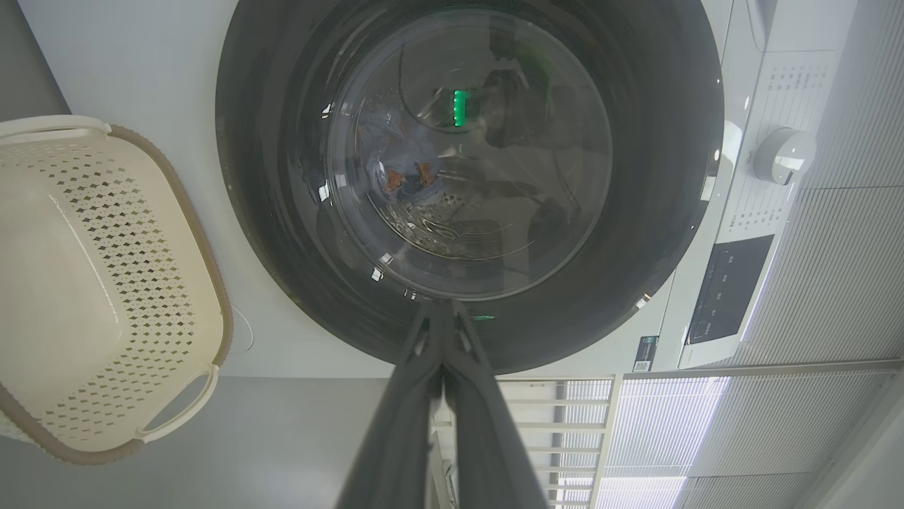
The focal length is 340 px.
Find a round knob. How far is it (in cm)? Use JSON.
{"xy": [786, 153], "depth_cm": 32.7}
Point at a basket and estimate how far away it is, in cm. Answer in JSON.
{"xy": [117, 317], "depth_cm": 42.8}
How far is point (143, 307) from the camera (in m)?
0.43
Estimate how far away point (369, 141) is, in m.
0.36
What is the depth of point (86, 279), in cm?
39.8
